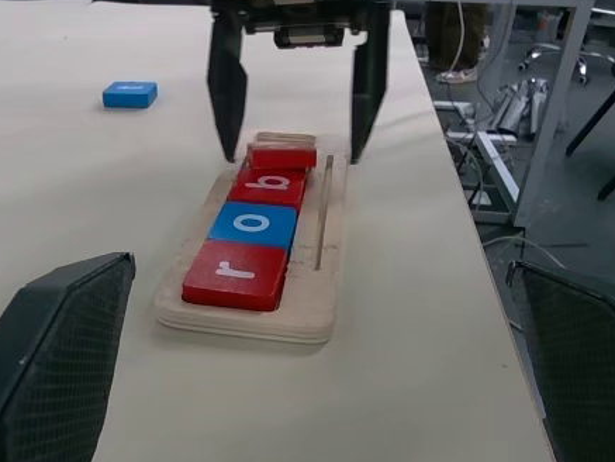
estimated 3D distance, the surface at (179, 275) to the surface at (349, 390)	7.5 cm.
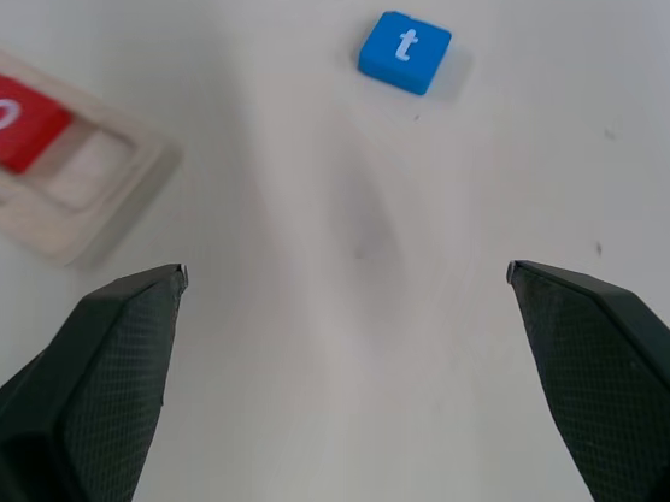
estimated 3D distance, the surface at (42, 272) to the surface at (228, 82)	10.4 cm.
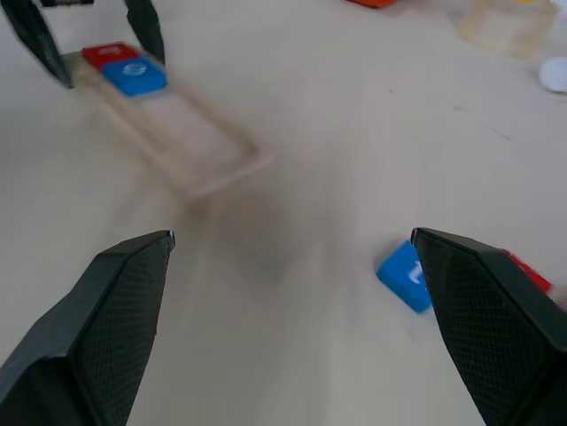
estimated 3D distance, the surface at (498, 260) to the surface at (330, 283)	12.2 cm.
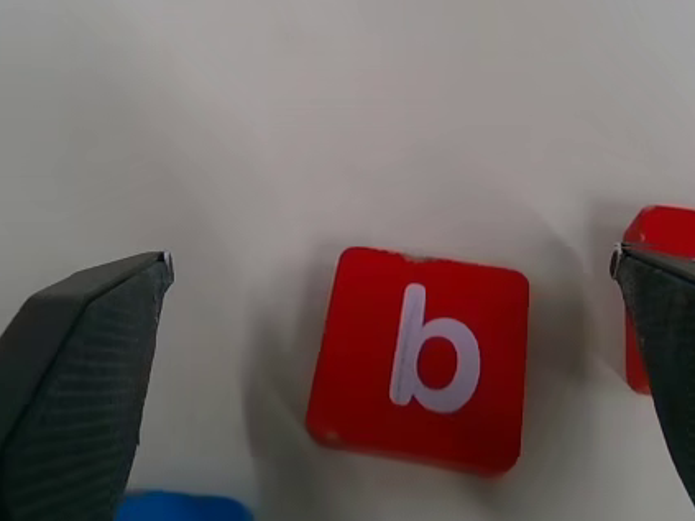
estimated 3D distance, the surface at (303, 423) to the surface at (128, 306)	4.1 cm.
